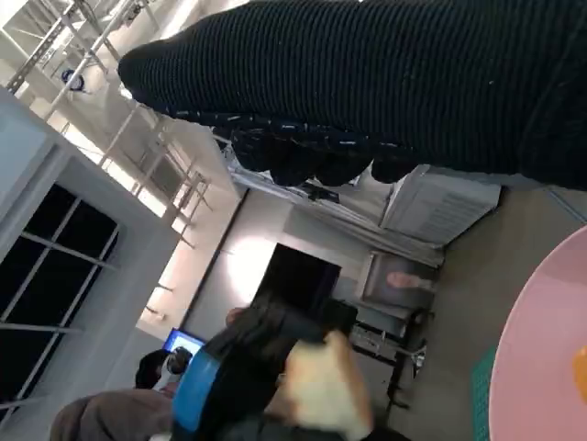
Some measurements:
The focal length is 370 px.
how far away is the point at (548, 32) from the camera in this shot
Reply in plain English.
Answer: The distance between the lens and the point at (548, 32) is 7 centimeters.
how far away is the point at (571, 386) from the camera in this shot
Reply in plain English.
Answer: The distance between the lens and the point at (571, 386) is 27 centimeters.
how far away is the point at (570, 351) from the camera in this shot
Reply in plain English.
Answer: The distance between the lens and the point at (570, 351) is 27 centimeters.
